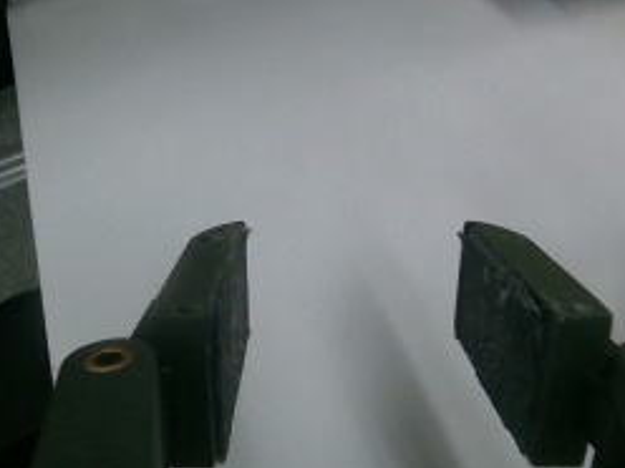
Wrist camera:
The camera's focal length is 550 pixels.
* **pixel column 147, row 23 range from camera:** 25.2 cm
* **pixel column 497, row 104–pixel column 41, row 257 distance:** 16.4 cm
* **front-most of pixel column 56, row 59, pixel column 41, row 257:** Pixel column 41, row 257
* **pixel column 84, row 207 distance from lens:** 19.3 cm
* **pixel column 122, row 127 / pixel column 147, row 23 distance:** 6.7 cm
